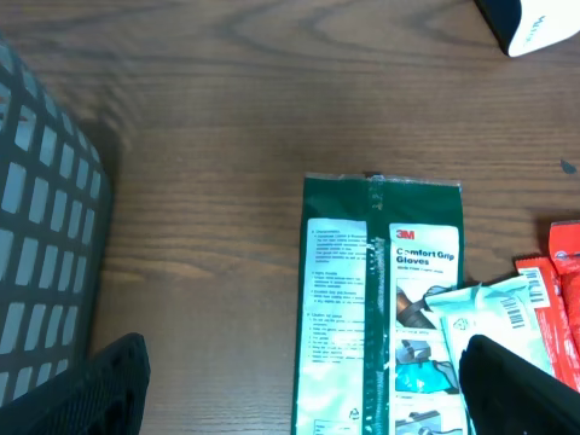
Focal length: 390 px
1. Which direction and how far sideways to align the fingertips with the red packet at (535, 267)? In inches, please. Digits only. Use signs: + is right.
7.6
2. How far ahead of the fingertips, in the direction they point, is the red packet at (535, 267)? In inches, please. Digits only.
7.9
3. Would a 20 inches advance of the TCP along its approach vector fall short of the green packet at (383, 241)? Yes or no?
No
